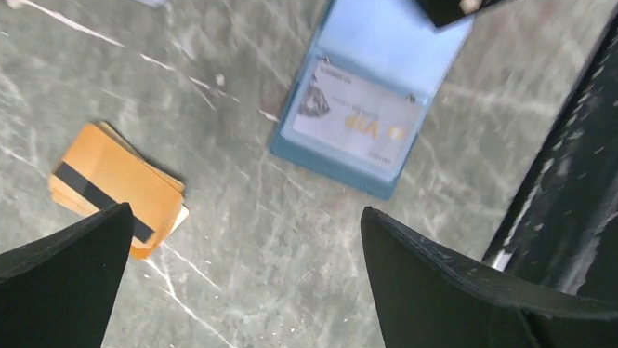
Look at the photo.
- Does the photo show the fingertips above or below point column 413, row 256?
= above
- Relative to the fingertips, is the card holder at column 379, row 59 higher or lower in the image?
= higher
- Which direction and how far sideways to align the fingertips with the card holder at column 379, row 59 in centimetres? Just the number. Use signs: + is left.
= -9.2
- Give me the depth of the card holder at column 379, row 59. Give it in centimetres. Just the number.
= 29.8
